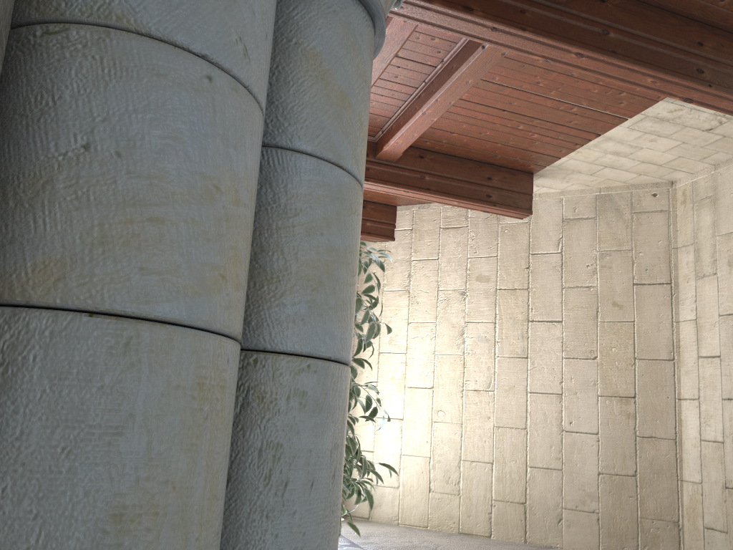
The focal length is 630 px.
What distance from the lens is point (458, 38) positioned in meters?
3.89

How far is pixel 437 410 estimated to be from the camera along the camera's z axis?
6338 millimetres

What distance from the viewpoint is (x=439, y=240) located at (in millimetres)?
6684

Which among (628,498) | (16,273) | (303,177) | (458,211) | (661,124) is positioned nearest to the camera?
(16,273)

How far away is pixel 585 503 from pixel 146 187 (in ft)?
19.1

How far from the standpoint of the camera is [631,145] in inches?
203

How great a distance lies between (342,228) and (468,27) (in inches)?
108

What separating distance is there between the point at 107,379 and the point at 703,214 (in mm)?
5944

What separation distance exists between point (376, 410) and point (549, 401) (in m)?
4.09

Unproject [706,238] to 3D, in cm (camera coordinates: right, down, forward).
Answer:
(290, -57, 541)

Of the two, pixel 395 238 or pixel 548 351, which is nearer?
pixel 548 351

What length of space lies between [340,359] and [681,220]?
5.77 m

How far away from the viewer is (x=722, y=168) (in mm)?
5340

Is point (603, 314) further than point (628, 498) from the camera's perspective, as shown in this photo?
Yes

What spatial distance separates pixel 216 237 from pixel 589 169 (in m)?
5.68

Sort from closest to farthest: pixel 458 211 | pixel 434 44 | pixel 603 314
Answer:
pixel 434 44 < pixel 603 314 < pixel 458 211

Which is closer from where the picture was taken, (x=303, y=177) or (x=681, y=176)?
(x=303, y=177)

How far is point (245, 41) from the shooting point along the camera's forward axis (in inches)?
23.2

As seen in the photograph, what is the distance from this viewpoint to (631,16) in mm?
3404

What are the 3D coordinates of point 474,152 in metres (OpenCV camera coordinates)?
(0.94, -1.31, 5.47)

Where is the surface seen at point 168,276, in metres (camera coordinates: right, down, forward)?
(-0.16, -0.02, 0.51)

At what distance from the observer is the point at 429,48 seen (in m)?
4.01

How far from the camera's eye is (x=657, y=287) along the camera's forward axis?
5700 millimetres
